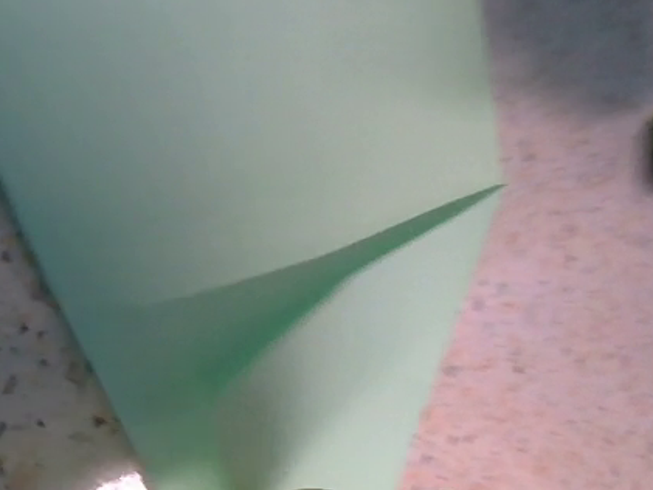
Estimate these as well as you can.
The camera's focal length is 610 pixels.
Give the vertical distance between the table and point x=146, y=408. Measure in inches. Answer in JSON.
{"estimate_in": 0.0}
